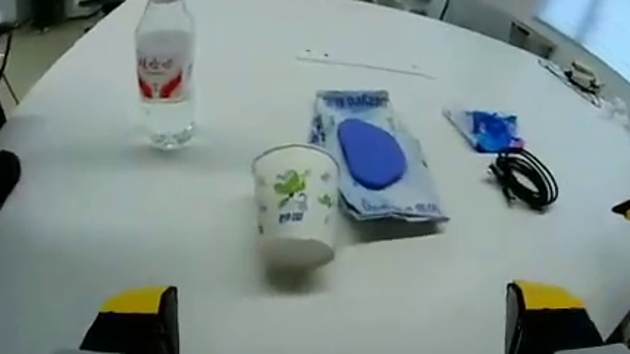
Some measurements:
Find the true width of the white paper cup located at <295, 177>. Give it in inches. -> Somewhere near 2.3 in.
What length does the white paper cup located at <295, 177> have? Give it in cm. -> Maybe 9.3 cm.
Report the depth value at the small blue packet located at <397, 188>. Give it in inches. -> I'd say 12.8 in.
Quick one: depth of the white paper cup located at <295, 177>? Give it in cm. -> It's 22.3 cm away.
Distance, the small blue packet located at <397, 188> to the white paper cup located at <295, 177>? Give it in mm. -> It comes to 138 mm.
